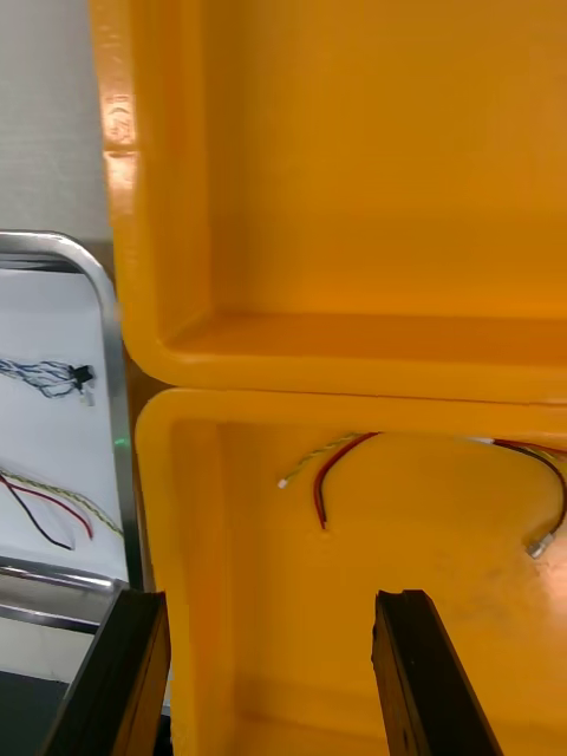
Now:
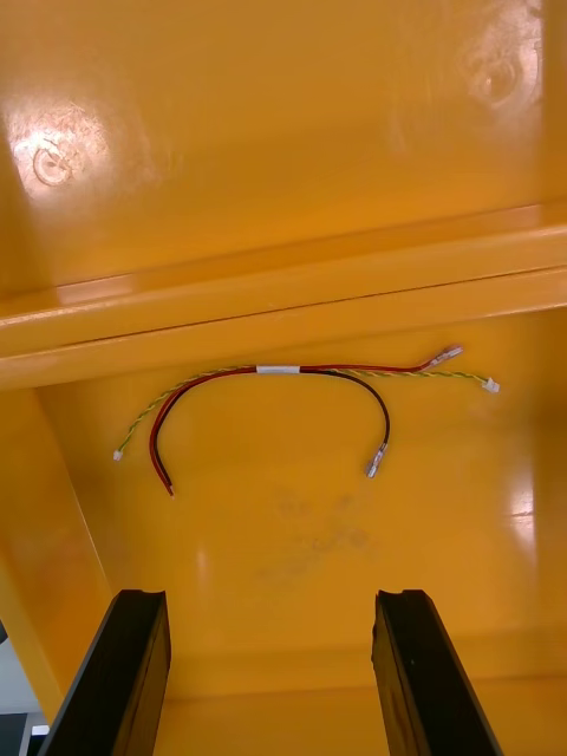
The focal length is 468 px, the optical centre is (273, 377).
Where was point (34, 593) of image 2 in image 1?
[195, 604]
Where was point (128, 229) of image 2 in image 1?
[356, 276]
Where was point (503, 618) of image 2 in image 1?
out of view
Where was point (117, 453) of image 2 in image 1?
[283, 481]
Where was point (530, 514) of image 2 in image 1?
out of view
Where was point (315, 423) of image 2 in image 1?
[490, 494]
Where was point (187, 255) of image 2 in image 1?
[408, 311]
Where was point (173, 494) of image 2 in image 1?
[325, 529]
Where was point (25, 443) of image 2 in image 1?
[207, 459]
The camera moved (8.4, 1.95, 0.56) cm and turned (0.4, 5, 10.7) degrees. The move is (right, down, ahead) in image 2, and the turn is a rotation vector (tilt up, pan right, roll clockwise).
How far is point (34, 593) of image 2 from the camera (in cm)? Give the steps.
Same point in image 1: (195, 604)
Lens distortion: small
With the camera's turn undone = (195, 604) rotated by (-0.4, -5, -10.7) degrees = (197, 626)
Disparity in x = 197 - 34 = 163 px
Pixels from centre = 197 - 273 = -76 px
Depth = (focal length * move right - pixels from centre * move ahead) / disparity = (468 * 8.4 - (-76) * 0.56) / 163 = (3931.2 - (-42.56)) / 163 = 3973.76 / 163 = 24.4 cm
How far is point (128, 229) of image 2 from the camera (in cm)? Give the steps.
Same point in image 1: (356, 276)
Lens distortion: small
With the camera's turn undone = (356, 276) rotated by (-0.4, -5, -10.7) degrees = (295, 271)
Disparity in x = 295 - 128 = 167 px
Pixels from centre = 295 - 273 = 22 px
Depth = (focal length * move right - pixels from centre * move ahead) / disparity = (468 * 8.4 - 22 * 0.56) / 167 = (3931.2 - 12.32) / 167 = 3918.88 / 167 = 23.5 cm
